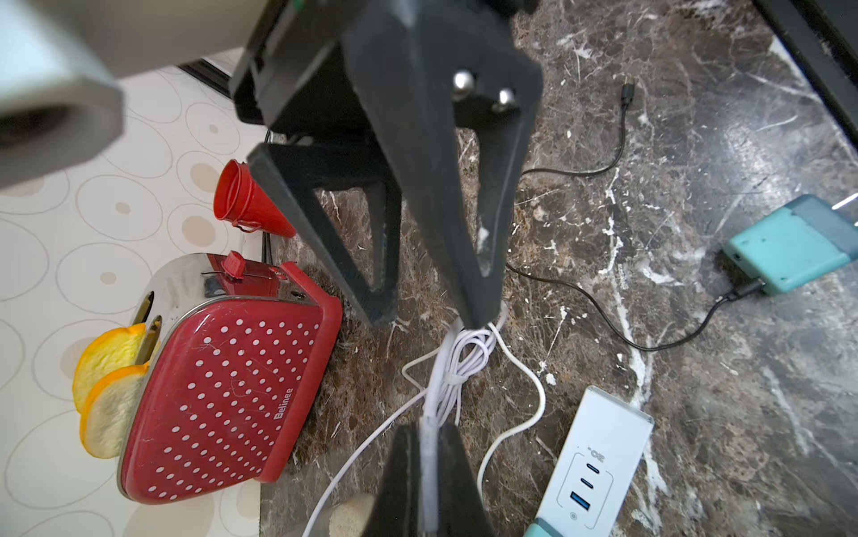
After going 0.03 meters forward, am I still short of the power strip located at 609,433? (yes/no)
yes
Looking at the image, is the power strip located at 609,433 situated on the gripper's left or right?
right
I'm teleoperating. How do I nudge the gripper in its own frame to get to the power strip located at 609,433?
right: 0.129 meters, then down: 0.104 meters, then forward: 0.077 meters
